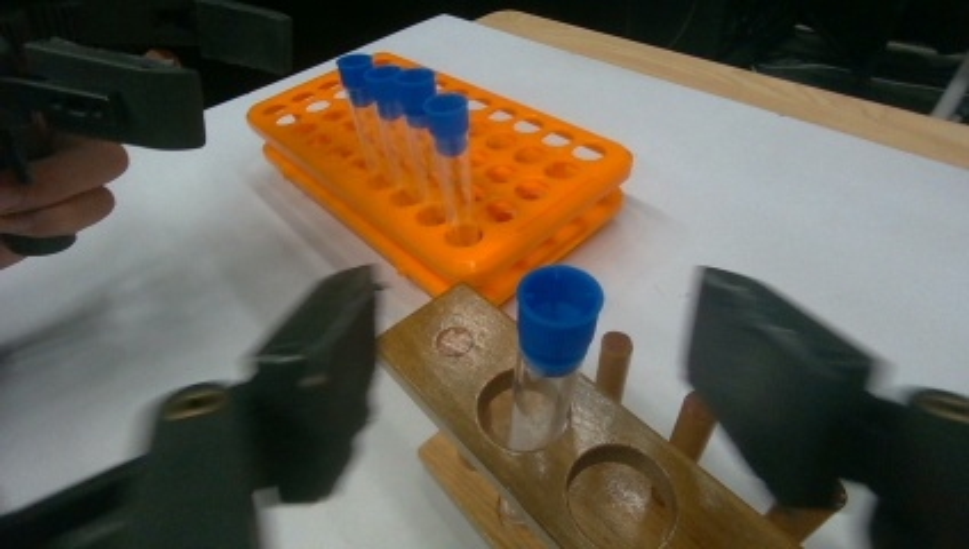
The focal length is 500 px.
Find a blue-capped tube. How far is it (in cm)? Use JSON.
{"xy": [446, 108], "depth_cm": 17.8}
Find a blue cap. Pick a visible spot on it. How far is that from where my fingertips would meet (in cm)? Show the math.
Where the fingertips would meet: pixel (522, 303), depth ≈ 11.2 cm
Blue cap: pixel (561, 291), depth ≈ 9.6 cm
Forward = object depth - fingertip depth = 9.6 - 11.2 = -1.6 cm
Right of the fingertips ≈ 0.6 cm
Down from the fingertips ≈ -0.3 cm
Distance = √(forward² + right² + down²) = √((-1.6)² + 0.6² + (-0.3)²) = 1.7 cm
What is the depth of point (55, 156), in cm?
19.5
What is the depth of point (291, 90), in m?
0.363
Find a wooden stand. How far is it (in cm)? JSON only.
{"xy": [611, 490], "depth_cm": 11.2}
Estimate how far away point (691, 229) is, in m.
0.286
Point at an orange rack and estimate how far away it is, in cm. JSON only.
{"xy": [549, 170], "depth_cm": 26.2}
